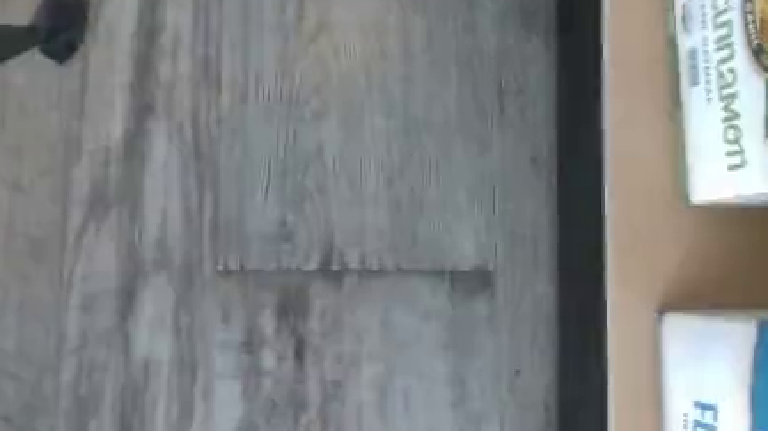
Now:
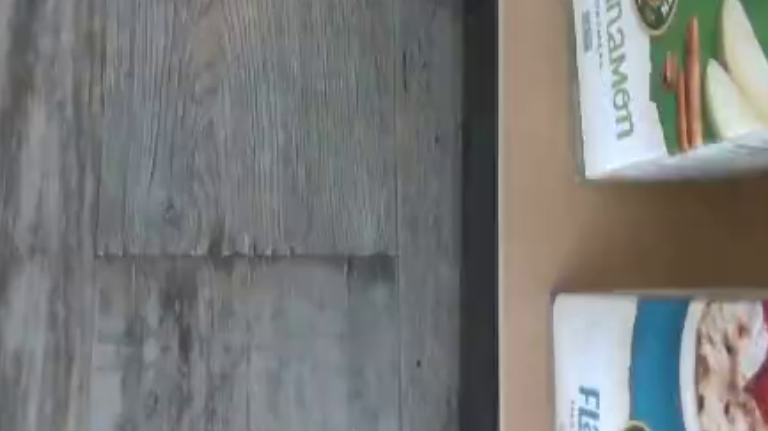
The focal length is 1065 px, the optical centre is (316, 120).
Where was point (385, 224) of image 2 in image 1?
[485, 241]
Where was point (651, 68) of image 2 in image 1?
[767, 108]
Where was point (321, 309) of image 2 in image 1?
[426, 321]
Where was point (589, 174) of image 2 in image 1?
[695, 200]
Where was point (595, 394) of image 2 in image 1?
[712, 409]
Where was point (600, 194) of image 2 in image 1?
[707, 217]
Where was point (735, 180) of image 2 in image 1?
out of view
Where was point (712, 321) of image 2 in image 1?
out of view
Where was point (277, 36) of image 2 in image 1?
[380, 62]
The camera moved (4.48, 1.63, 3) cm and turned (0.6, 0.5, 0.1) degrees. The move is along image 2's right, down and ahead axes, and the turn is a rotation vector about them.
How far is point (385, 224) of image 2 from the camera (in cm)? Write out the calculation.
Same point in image 1: (485, 241)
Lens distortion: small
Corrected for the turn = (485, 241) rotated by (-0.6, -0.5, -0.1) degrees = (476, 252)
Shift in x = 476 − 385 = 91 px
Pixels from centre = 476 − 316 = 160 px
Depth = (focal length × move right − pixels from centre × move ahead) / shift = (1065 × 4.48 − 160 × 3) / 91 = (4771.2 − 480) / 91 = 4291.2 / 91 = 47.2 cm
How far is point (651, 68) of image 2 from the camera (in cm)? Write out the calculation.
Same point in image 1: (767, 108)
Lens distortion: small
Corrected for the turn = (767, 108) rotated by (-0.6, -0.5, -0.1) degrees = (756, 118)
Shift in x = 756 − 651 = 105 px
Pixels from centre = 756 − 316 = 440 px
Depth = (focal length × move right − pixels from centre × move ahead) / shift = (1065 × 4.48 − 440 × 3) / 105 = (4771.2 − 1320) / 105 = 3451.2 / 105 = 32.9 cm
